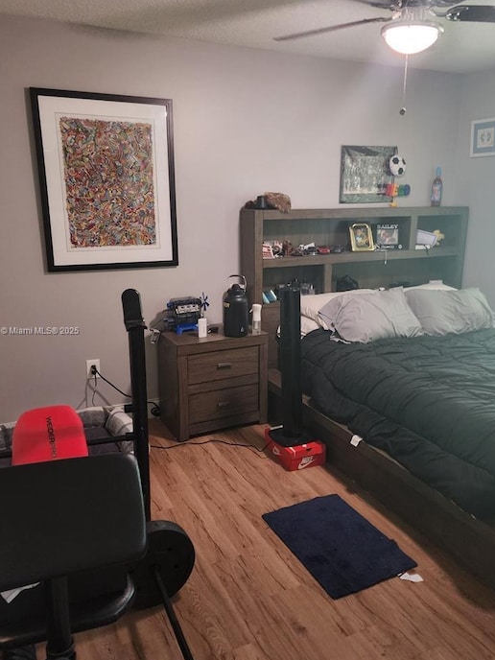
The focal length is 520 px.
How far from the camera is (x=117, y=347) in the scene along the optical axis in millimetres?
3428

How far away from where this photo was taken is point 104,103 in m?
3.07

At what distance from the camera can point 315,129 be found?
3.70 m

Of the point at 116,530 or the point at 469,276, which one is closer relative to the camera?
the point at 116,530

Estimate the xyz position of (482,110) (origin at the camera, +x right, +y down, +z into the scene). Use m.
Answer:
(1.84, -1.71, 4.02)

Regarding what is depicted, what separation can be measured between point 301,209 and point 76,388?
1.93m

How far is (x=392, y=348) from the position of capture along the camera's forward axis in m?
3.12

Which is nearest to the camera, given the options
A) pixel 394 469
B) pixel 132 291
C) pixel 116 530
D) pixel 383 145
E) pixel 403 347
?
pixel 116 530

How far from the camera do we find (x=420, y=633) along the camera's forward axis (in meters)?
1.84

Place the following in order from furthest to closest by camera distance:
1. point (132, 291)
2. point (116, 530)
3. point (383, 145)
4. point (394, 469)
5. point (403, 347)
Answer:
1. point (383, 145)
2. point (403, 347)
3. point (394, 469)
4. point (132, 291)
5. point (116, 530)

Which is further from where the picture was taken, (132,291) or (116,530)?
(132,291)

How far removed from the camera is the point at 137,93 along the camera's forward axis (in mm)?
3159

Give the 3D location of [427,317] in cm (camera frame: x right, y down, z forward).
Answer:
(124, -9, 354)

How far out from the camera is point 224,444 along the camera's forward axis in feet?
10.7

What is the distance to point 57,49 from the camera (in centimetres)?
291

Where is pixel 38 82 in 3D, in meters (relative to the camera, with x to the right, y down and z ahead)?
(-1.16, -1.38, 2.92)

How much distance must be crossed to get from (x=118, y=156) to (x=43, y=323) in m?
1.11

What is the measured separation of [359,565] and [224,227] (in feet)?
7.51

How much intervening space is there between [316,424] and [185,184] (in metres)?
1.75

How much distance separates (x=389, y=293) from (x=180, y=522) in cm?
211

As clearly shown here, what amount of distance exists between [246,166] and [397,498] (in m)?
2.32

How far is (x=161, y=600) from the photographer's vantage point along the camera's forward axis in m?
1.97

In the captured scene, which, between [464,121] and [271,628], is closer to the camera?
[271,628]
